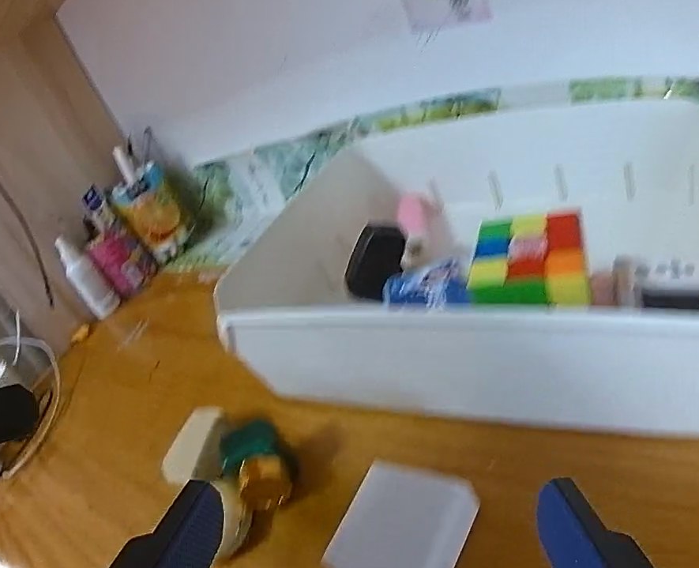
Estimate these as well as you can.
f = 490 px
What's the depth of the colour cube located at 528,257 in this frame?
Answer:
Roughly 21.1 centimetres.
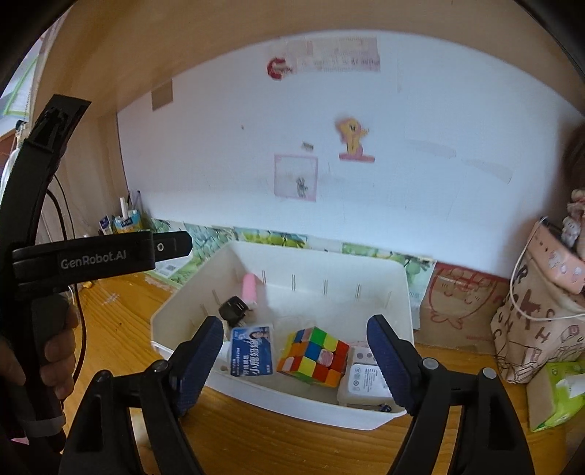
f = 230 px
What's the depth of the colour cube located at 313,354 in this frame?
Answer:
Roughly 22.0 centimetres.
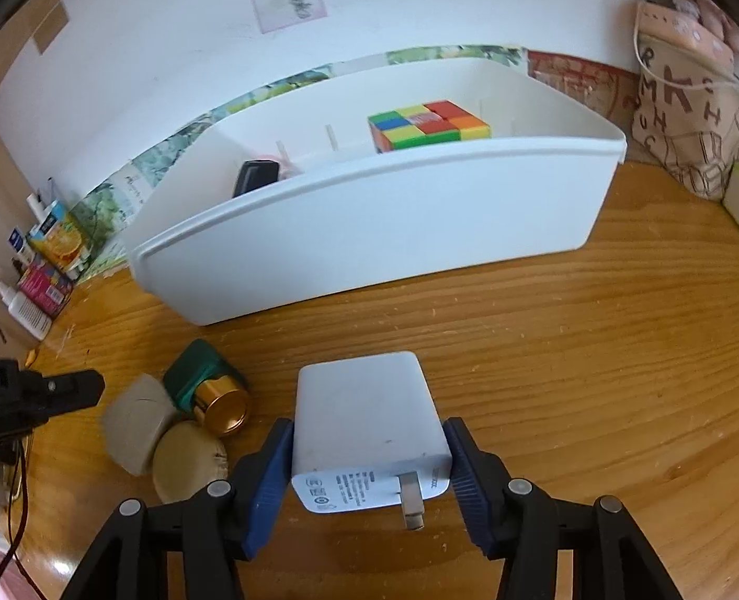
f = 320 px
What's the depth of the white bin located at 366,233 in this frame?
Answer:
Roughly 16.2 centimetres.
